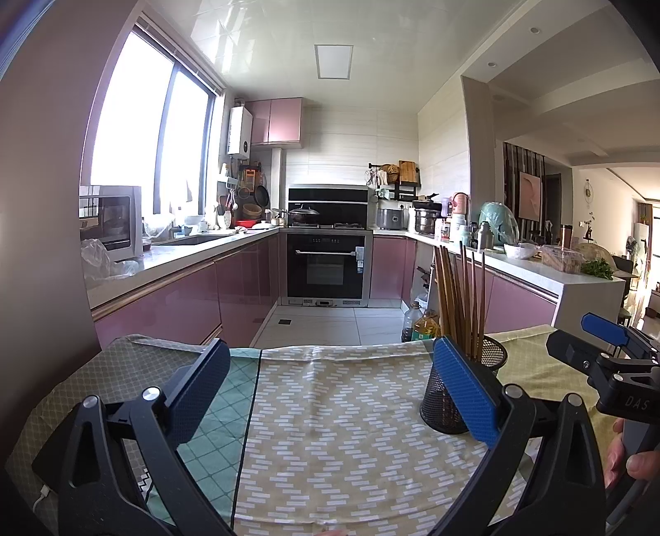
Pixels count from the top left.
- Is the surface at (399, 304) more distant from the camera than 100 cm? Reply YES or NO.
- YES
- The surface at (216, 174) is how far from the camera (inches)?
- The camera is 83.4 in from the surface at (216, 174).
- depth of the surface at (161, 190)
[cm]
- Its depth is about 148.1 cm.
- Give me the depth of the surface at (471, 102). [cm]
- It's about 152.7 cm away.
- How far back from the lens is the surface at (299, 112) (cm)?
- Looks like 244.0 cm.
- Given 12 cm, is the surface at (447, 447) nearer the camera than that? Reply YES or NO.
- NO
